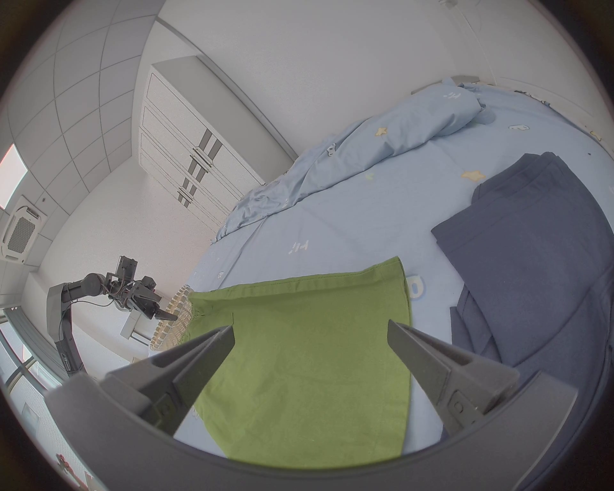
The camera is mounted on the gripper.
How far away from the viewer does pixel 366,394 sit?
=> The depth is 0.109 metres.
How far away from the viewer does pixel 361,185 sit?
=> The depth is 0.355 metres.
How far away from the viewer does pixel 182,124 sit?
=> The depth is 0.987 metres.
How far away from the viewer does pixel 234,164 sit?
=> The depth is 1.214 metres.
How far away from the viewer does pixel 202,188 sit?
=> The depth is 1.601 metres.
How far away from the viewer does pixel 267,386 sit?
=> The depth is 0.162 metres.
